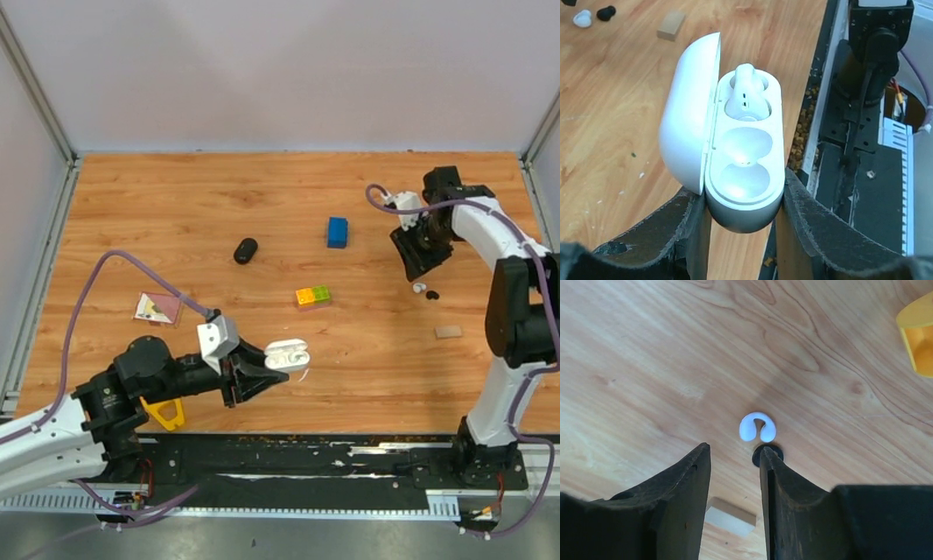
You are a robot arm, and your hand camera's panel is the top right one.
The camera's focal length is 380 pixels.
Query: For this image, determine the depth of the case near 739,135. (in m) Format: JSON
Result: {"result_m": 0.12}
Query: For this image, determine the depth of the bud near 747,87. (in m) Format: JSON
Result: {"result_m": 0.13}
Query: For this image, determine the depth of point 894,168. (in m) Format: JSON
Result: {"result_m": 0.44}
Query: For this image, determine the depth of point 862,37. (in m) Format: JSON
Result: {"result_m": 0.41}
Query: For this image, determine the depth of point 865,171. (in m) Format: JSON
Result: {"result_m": 0.43}
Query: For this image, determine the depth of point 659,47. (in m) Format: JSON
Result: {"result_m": 0.49}
